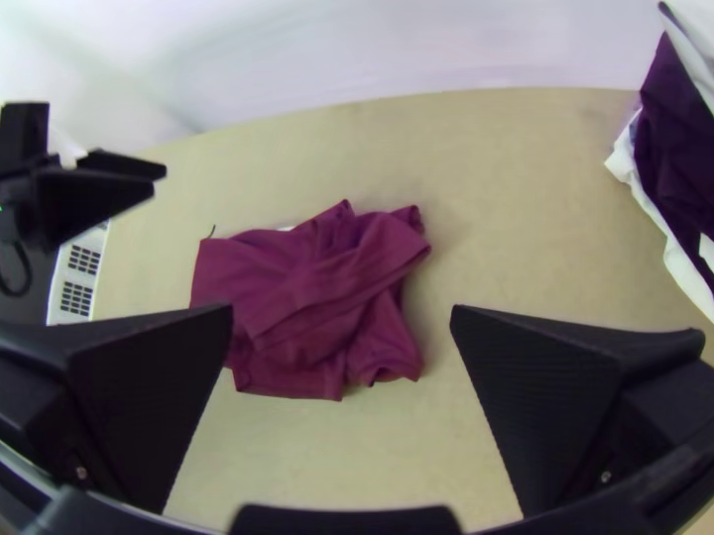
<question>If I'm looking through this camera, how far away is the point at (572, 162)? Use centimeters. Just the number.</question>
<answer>28.6</answer>
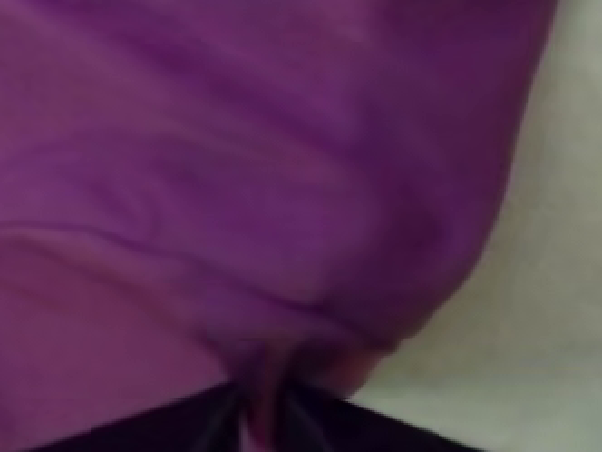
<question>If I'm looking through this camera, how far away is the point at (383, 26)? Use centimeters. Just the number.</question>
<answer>9.5</answer>
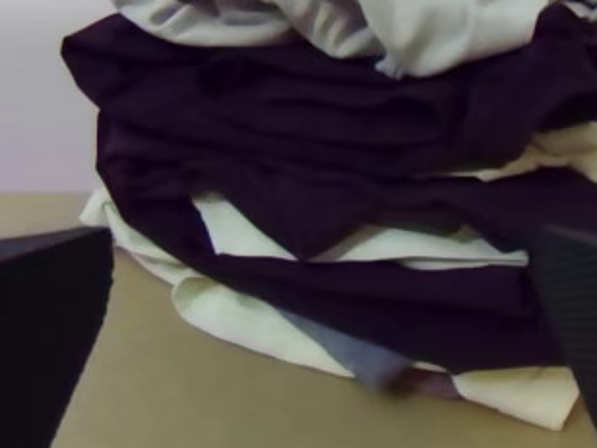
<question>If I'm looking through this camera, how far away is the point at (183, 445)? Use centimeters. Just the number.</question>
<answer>28.5</answer>
